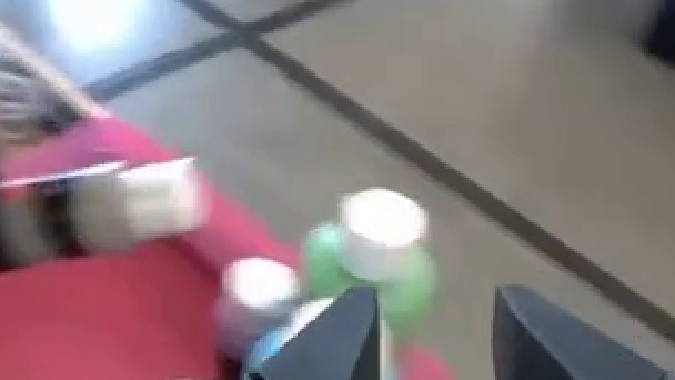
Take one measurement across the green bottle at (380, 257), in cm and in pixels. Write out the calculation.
Actual span ≈ 5.2 cm
Edges: (315, 227), (436, 283)
Apparent span = √((436 − 315)² + (283 − 227)²) = 133 px
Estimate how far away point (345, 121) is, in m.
1.95
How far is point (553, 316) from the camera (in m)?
0.09
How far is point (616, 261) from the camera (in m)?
1.78
